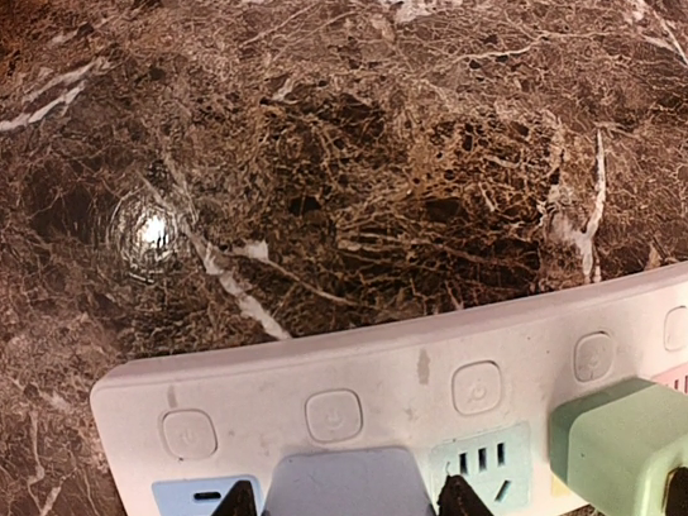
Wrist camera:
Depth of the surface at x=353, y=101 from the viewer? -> 14.2 cm.
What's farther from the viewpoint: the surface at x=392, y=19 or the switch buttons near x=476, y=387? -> The surface at x=392, y=19.
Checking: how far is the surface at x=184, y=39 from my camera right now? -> 13.7 cm.
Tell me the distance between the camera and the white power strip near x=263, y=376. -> 11.1 cm.
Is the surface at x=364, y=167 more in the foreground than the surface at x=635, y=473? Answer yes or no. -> No.
